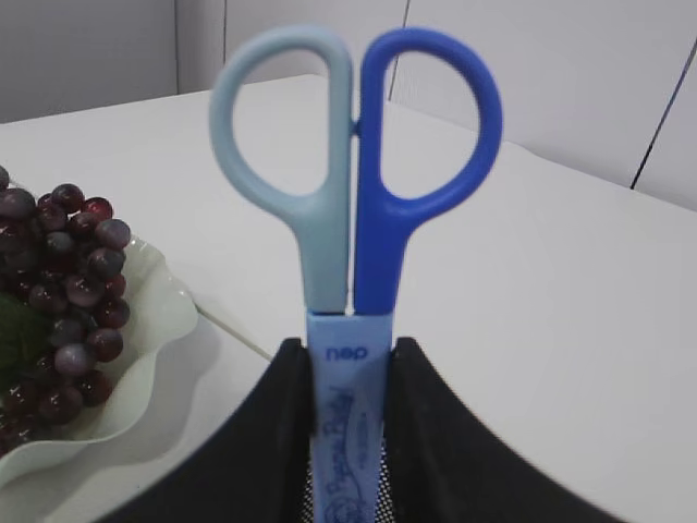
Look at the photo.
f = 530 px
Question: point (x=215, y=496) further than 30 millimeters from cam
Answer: Yes

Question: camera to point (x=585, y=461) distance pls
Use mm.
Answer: ~315 millimeters

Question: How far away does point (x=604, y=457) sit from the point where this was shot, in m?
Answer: ~0.321 meters

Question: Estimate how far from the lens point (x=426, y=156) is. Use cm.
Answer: ~72.1 centimeters

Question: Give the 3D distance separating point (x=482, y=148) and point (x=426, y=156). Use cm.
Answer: ~63.1 centimeters

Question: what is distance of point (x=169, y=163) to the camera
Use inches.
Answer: ~22.6 inches

